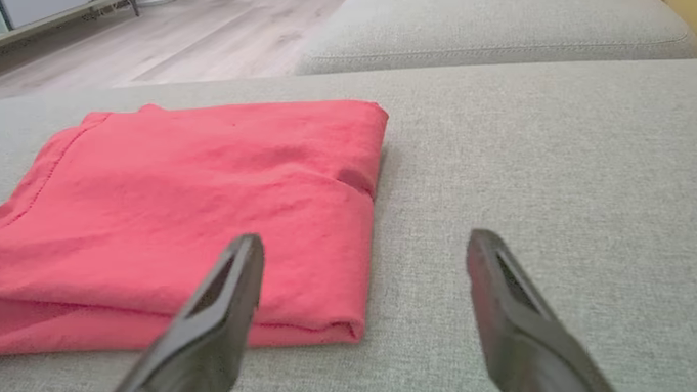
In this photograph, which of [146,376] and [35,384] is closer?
[146,376]

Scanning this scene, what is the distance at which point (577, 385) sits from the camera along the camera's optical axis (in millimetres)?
67

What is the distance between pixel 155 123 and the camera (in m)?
0.315

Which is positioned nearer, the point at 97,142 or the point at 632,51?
the point at 97,142

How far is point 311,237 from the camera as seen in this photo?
219mm

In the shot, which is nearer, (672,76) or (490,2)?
(672,76)

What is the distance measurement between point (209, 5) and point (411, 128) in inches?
124.56

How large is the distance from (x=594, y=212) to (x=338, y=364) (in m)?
0.146

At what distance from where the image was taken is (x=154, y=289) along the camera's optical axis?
0.695ft

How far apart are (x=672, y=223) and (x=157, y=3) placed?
3737 mm

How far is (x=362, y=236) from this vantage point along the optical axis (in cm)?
23.0

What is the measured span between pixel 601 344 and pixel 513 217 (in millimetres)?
78

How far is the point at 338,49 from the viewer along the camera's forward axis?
713 mm

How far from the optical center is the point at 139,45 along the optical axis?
2416 mm

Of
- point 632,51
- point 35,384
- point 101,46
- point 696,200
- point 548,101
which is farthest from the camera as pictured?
point 101,46

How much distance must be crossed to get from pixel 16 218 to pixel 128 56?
88.07 inches

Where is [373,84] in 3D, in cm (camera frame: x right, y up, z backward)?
(2.1, 9.7, -43.8)

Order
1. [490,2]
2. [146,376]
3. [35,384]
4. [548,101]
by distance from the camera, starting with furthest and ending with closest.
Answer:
[490,2] > [548,101] > [35,384] > [146,376]

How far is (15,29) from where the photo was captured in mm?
2262

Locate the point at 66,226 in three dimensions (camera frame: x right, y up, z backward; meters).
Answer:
(-0.143, -0.016, -0.255)

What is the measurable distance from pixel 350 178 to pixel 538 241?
0.095 metres

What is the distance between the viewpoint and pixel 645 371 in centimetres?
17.7

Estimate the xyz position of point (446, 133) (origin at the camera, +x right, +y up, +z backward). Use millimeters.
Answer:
(64, 41, -328)
